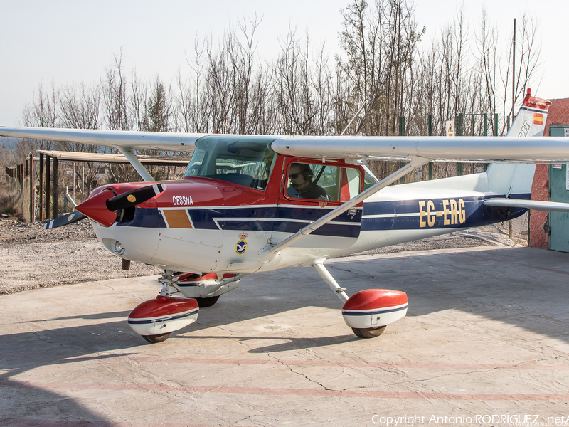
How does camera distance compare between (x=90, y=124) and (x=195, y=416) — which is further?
(x=90, y=124)

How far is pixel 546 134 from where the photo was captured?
11.5 meters

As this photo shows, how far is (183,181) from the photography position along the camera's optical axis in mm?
5802

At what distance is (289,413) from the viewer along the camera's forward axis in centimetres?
393

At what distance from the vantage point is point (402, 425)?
3.70 metres

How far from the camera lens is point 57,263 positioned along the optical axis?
1010cm

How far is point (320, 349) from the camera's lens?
18.1 feet

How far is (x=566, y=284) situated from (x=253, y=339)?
5450 mm

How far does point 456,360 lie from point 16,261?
28.0 feet

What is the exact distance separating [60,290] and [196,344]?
3599 mm

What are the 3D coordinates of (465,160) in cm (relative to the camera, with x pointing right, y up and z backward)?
(193, 56, -562)

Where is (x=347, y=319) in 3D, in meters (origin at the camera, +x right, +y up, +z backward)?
(0.69, -1.16, -5.78)

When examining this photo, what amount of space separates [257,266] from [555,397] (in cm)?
323

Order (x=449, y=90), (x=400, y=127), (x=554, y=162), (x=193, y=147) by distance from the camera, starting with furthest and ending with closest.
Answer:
(x=449, y=90), (x=400, y=127), (x=193, y=147), (x=554, y=162)

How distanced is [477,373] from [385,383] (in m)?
0.87

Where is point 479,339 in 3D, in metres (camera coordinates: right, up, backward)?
(2.10, -1.36, -5.67)

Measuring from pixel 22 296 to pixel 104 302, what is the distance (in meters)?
1.35

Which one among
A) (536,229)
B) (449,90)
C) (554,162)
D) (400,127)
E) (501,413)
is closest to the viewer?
(501,413)

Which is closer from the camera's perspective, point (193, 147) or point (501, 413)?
point (501, 413)

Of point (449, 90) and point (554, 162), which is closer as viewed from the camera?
point (554, 162)

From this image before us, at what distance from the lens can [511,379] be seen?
4493 mm

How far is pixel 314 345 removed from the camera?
5.64m

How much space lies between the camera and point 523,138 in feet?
16.0
